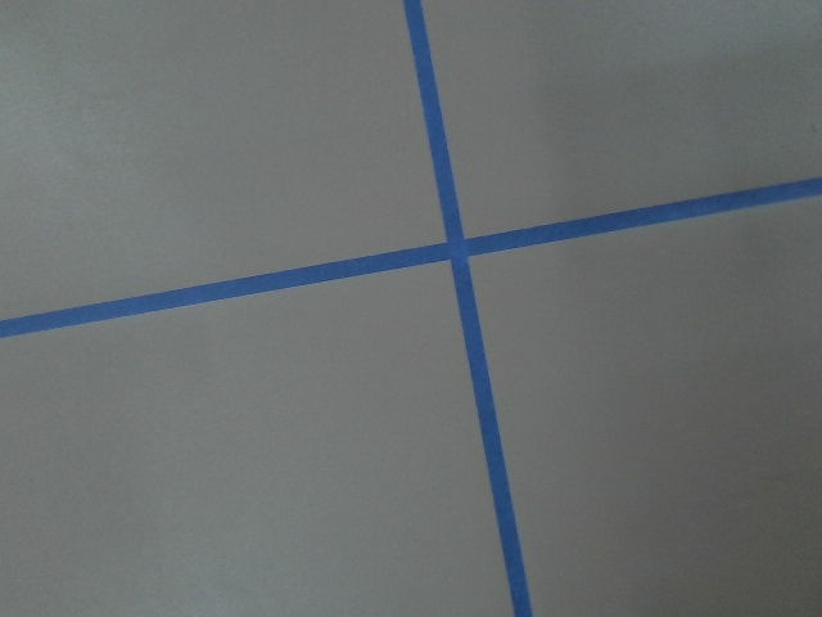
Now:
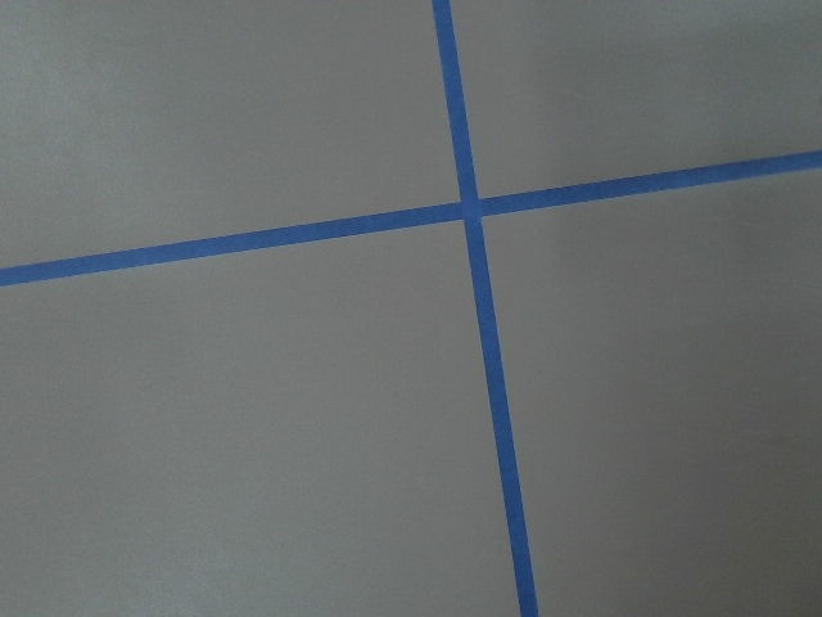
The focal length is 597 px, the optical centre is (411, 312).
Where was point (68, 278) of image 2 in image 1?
[60, 329]
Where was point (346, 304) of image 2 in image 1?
[334, 348]
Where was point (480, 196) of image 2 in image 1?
[466, 235]
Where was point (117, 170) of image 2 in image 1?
[105, 221]
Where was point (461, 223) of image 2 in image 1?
[448, 263]
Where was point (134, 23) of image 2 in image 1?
[118, 76]
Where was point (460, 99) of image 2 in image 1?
[443, 139]
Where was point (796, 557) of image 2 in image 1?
[807, 599]
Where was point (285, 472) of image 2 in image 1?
[278, 519]
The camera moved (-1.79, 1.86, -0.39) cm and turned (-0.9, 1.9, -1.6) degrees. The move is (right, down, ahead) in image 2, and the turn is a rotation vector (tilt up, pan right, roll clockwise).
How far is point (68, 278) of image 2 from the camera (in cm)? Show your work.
In image 1: (60, 329)
Lens distortion: small
Corrected for the turn = (60, 329) rotated by (0.9, -1.9, 1.6) degrees = (33, 310)
Disparity in x = 33 − 68 = -35 px
Pixels from centre = 33 − 411 = -378 px
Depth = (focal length × move right − pixels from centre × move ahead) ÷ disparity = (597 × (-1.79) − (-378) × (-0.39)) ÷ (-35) = (-1068.63 − 147.42) ÷ (-35) = -1216.05 ÷ (-35) = 34.7 cm
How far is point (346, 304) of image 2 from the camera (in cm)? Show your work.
In image 1: (334, 348)
Lens distortion: small
Corrected for the turn = (334, 348) rotated by (0.9, -1.9, 1.6) degrees = (313, 336)
Disparity in x = 313 − 346 = -33 px
Pixels from centre = 313 − 411 = -98 px
Depth = (focal length × move right − pixels from centre × move ahead) ÷ disparity = (597 × (-1.79) − (-98) × (-0.39)) ÷ (-33) = (-1068.63 − 38.22) ÷ (-33) = -1106.85 ÷ (-33) = 33.5 cm
